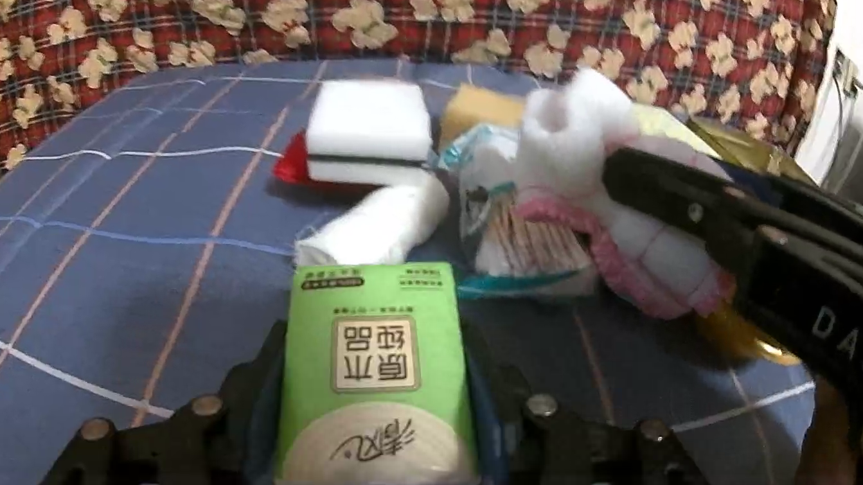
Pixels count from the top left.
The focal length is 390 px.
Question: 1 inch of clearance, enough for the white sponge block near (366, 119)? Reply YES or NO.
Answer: NO

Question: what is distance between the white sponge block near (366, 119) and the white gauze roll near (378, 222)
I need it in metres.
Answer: roughly 0.05 metres

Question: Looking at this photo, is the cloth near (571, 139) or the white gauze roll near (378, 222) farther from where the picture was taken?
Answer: the white gauze roll

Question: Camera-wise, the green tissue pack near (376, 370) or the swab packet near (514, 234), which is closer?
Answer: the green tissue pack

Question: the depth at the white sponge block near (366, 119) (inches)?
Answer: roughly 7 inches

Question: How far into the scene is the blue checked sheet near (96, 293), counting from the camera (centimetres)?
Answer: roughly 15 centimetres

